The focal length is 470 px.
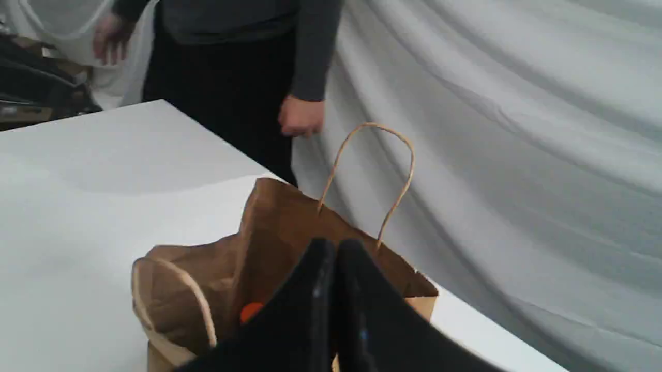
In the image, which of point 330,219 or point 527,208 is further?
point 527,208

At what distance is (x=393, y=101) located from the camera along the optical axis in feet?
4.03

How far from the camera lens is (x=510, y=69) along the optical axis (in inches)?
40.66

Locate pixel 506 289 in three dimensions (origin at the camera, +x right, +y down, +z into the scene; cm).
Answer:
(44.6, 34.3, 124.8)

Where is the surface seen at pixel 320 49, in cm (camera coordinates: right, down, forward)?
(-3.5, -24.1, 103.4)

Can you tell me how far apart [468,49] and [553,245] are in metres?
0.51

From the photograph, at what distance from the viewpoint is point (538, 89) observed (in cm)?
101.6

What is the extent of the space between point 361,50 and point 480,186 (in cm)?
46.2

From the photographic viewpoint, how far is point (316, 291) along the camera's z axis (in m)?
0.09

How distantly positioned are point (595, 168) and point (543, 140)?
11.8 centimetres

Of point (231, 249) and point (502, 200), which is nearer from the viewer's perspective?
point (231, 249)

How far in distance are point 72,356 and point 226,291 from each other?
0.807 ft

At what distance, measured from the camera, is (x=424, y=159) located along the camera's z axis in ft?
4.05

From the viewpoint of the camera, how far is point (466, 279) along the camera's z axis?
1.30m

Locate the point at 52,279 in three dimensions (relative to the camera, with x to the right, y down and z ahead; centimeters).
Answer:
(-37.8, 16.0, 63.2)

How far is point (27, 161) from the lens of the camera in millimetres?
856

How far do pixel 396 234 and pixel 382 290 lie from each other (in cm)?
130.8

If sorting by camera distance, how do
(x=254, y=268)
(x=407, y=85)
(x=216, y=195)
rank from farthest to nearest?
(x=407, y=85) → (x=216, y=195) → (x=254, y=268)

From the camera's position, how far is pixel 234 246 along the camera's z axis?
412 millimetres

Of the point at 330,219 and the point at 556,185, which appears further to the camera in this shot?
the point at 556,185

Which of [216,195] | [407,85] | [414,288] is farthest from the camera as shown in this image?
[407,85]

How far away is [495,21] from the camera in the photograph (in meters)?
1.02

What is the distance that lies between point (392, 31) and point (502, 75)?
0.945ft
